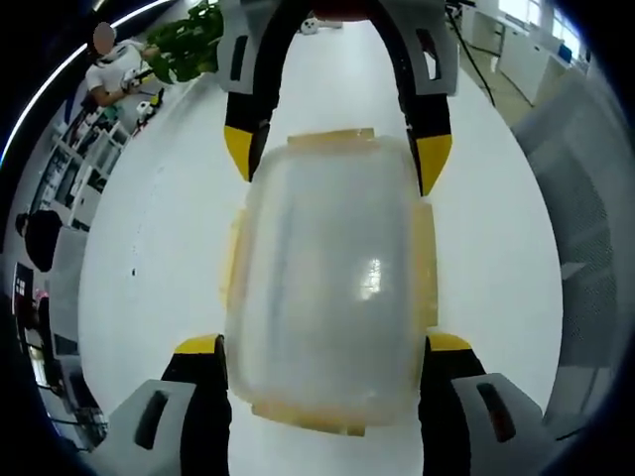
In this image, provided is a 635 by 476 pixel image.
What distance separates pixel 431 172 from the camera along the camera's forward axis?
104mm

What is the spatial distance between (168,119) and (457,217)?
2.388 ft

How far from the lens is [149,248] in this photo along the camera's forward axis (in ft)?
0.813

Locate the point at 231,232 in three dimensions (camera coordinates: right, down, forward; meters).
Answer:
(-0.098, -0.007, 0.214)

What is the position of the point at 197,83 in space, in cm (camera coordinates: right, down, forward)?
(-43.3, -53.9, 48.3)

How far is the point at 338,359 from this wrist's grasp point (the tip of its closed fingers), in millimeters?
38

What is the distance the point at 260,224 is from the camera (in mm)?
189

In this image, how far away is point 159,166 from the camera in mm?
325

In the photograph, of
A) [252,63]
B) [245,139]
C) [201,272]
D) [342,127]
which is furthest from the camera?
[342,127]

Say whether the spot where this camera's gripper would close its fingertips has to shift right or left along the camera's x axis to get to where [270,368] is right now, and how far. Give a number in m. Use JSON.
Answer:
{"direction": "left", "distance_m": 0.037}

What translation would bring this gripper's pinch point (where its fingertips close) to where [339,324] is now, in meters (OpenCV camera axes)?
(0.015, 0.010, 0.015)

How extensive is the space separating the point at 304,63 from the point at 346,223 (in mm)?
392

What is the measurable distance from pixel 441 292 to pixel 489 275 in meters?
0.052

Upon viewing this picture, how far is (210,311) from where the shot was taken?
0.619 feet

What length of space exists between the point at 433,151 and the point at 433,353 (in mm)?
98

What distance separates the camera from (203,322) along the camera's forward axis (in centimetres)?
18.6

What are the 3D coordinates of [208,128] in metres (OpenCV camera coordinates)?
(-0.212, -0.206, 0.311)

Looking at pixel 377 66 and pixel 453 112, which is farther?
pixel 377 66

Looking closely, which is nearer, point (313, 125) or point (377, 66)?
point (313, 125)

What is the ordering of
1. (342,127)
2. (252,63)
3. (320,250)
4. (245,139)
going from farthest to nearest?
(342,127), (320,250), (245,139), (252,63)

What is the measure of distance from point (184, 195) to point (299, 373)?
281 millimetres

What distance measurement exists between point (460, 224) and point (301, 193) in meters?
0.151

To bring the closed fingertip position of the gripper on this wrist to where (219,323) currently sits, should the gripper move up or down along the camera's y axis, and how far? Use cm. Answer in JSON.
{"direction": "down", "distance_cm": 3.5}

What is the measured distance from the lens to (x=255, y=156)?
12.7 cm

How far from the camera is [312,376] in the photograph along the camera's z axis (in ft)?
0.423

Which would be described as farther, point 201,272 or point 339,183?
point 201,272

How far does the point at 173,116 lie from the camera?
42.0cm
